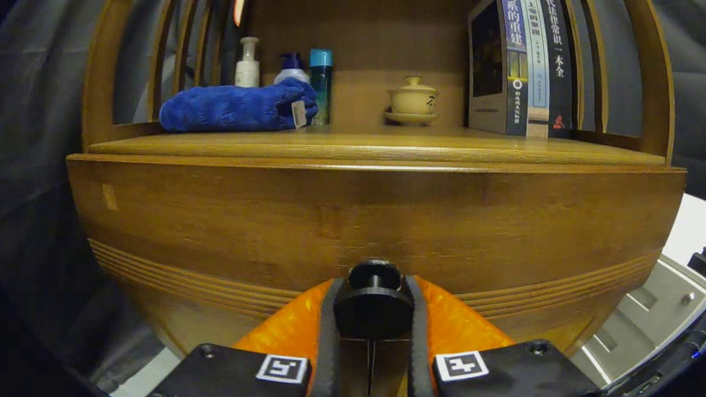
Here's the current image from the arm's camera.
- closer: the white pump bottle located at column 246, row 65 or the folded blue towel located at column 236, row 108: the folded blue towel
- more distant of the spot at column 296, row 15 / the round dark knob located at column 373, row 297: the spot at column 296, row 15
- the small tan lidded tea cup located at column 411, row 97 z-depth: 42 cm
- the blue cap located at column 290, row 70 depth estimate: 46 cm
